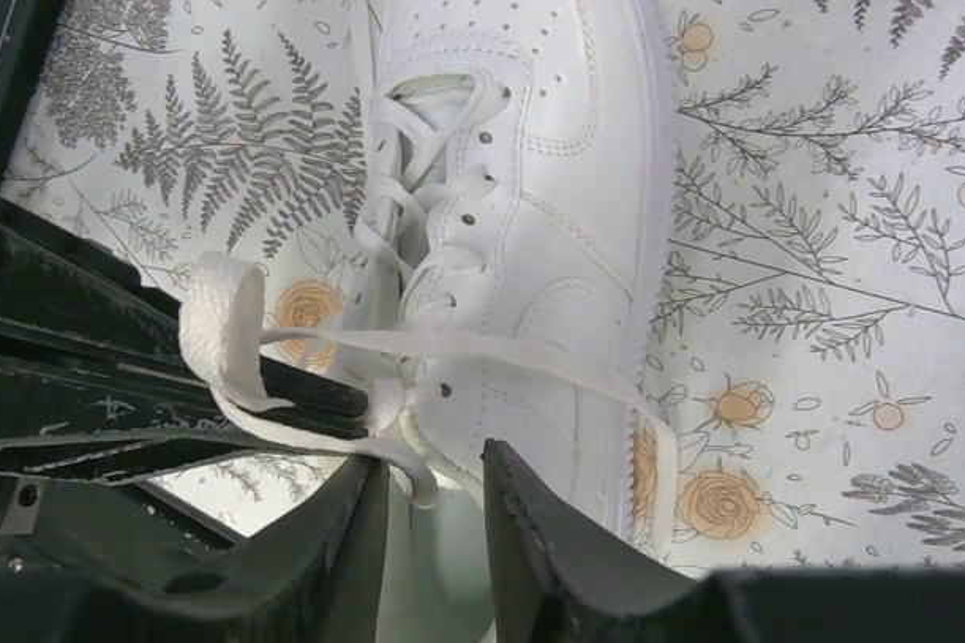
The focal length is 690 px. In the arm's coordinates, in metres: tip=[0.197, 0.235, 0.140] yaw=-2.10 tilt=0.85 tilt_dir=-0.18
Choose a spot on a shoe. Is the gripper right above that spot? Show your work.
Shoe: pixel (488, 332)
Spot straight below the gripper: (477, 432)
Gap right in the picture ≈ 0.000 m
Gap up in the picture ≈ 0.026 m
Picture right, in the arm's axes = (cos(yaw), sin(yaw)) = (cos(-2.10), sin(-2.10)) = (-0.505, -0.863)
Picture up, in the arm's axes = (-sin(yaw), cos(yaw)) = (0.863, -0.505)
Move = gap right × picture right + gap up × picture up = 0.000 × (-0.505, -0.863) + 0.026 × (0.863, -0.505) = (0.022, -0.013) m
New position = tip + move = (0.197, 0.235) + (0.022, -0.013) = (0.219, 0.222) m
Distance to move = √(0.022² + (-0.013)²) = 0.026 m
Lined up (within 0.02 m)? 0.026 ≥ 0.02, so no
